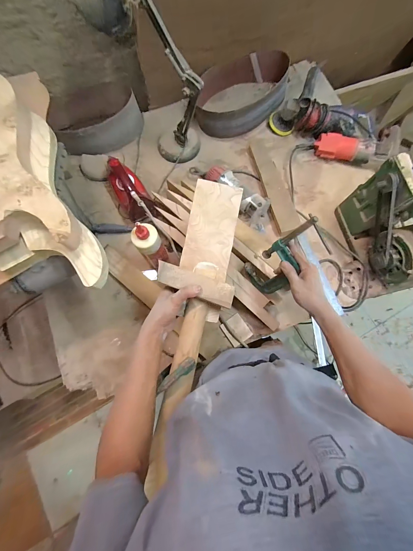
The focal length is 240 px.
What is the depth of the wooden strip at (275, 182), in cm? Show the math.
Edge pixels: (255, 138), (289, 231)
Physical size ≈ 32.0 cm
Apparent size = √((289 - 255)² + (231 - 138)²) = 99 px
Depth = focal length × physical size / apparent size = 240 × 32.0 / 99 = 77.6 cm
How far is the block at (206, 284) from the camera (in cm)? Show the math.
Edge pixels: (157, 272), (233, 298)
Physical size ≈ 16.4 cm
Apparent size = √((233 - 157)² + (298 - 272)²) = 80 px
Depth = focal length × physical size / apparent size = 240 × 16.4 / 80 = 49.2 cm
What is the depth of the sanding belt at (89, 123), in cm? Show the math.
Edge pixels: (47, 118), (144, 119)
Physical size ≈ 33.6 cm
Apparent size = √((144 - 47)² + (119 - 118)²) = 97 px
Depth = focal length × physical size / apparent size = 240 × 33.6 / 97 = 83.1 cm
